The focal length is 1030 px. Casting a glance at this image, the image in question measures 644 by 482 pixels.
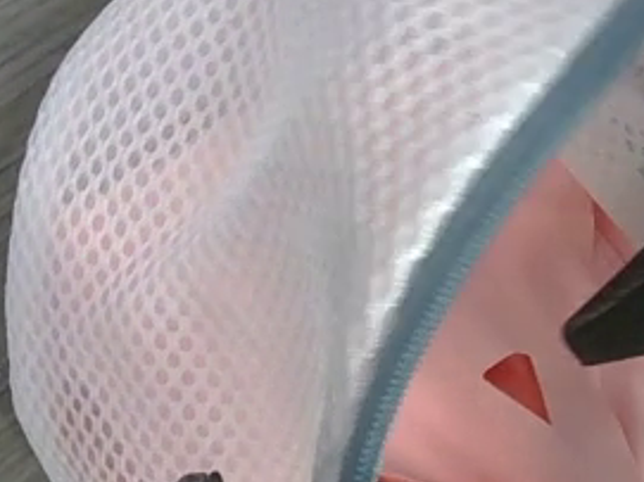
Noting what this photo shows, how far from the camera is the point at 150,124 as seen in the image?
0.180 m

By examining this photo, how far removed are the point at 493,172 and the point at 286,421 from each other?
0.176ft

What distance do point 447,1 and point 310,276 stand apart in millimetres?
42

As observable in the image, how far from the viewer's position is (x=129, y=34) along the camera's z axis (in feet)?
0.620

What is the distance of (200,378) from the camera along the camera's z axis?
168mm

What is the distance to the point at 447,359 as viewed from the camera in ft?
0.716

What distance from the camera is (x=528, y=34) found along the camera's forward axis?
0.445ft

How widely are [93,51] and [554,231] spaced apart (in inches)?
3.99

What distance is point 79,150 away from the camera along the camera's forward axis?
0.185 meters

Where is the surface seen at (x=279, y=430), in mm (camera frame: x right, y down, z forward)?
(-7, 30, 158)

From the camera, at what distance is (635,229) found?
22.2 cm

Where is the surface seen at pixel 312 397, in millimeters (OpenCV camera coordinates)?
(-1, 24, 152)

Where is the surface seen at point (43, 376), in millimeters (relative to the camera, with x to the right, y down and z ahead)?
(-52, 26, 191)

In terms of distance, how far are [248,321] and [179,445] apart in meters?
0.026

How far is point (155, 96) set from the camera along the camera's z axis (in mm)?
181

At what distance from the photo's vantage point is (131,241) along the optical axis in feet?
0.584

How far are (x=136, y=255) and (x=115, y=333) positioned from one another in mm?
14
